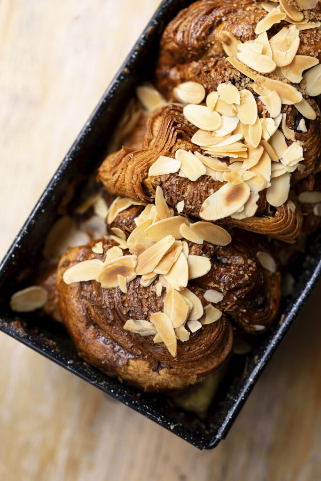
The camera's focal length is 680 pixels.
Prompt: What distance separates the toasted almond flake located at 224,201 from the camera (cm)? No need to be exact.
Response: approximately 26 centimeters

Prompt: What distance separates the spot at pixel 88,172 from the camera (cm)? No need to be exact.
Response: approximately 32 centimeters

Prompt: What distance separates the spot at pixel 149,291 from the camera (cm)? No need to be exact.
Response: approximately 27 centimeters

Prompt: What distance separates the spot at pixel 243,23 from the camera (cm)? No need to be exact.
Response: approximately 27 centimeters

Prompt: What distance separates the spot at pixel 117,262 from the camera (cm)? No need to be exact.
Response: approximately 27 centimeters

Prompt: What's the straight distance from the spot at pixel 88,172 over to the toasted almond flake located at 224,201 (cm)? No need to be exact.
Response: approximately 8 centimeters

